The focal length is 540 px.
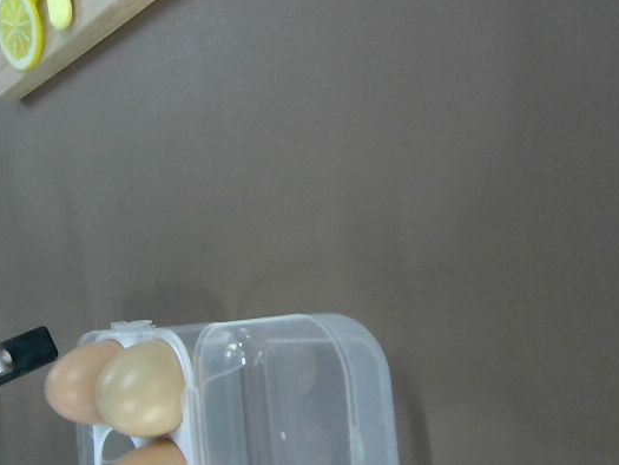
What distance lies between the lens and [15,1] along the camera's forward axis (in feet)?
1.236

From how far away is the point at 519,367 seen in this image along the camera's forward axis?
185mm

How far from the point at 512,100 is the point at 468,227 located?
4.6 centimetres

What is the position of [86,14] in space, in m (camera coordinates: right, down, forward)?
(-0.139, -0.136, 0.339)

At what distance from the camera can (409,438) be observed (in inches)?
8.34

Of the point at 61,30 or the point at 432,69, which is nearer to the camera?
the point at 432,69

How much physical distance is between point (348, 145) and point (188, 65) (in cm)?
12.3

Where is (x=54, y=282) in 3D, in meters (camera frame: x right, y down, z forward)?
(-0.189, 0.037, 0.407)

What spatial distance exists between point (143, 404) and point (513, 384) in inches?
5.96

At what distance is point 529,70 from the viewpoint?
18.1 centimetres

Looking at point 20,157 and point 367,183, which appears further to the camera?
point 20,157

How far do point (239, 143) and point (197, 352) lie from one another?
0.104 m

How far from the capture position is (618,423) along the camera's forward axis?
16.5 centimetres

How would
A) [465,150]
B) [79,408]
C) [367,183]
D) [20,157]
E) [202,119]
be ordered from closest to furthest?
[465,150], [367,183], [79,408], [202,119], [20,157]

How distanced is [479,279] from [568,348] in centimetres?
3.6

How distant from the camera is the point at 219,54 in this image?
0.284 metres

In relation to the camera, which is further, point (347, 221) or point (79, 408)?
point (79, 408)

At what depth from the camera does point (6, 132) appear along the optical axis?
0.466 metres

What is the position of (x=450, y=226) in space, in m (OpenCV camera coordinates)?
(0.052, -0.002, 0.200)

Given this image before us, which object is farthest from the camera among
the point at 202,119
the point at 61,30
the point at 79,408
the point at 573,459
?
the point at 61,30

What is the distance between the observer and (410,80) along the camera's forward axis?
21.1cm

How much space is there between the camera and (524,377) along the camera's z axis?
0.603 ft

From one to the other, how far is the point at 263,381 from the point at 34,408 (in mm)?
282
